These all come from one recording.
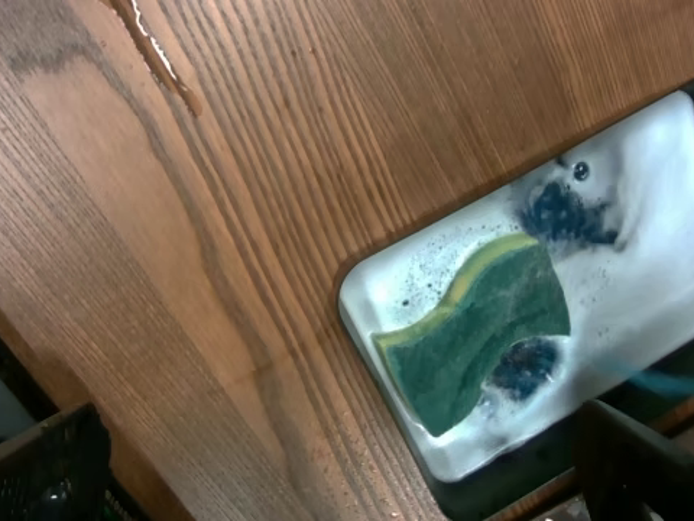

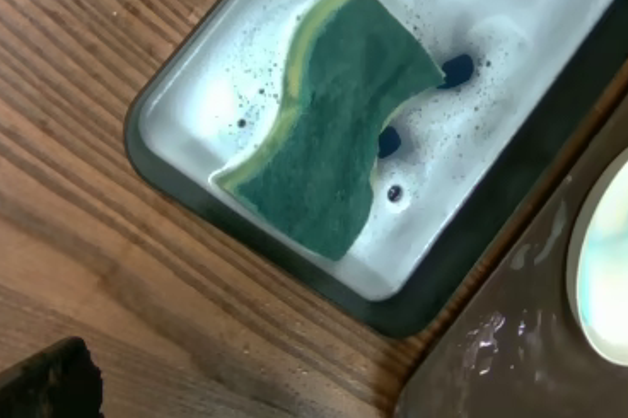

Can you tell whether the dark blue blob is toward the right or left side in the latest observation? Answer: right
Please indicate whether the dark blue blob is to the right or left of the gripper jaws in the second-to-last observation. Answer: right
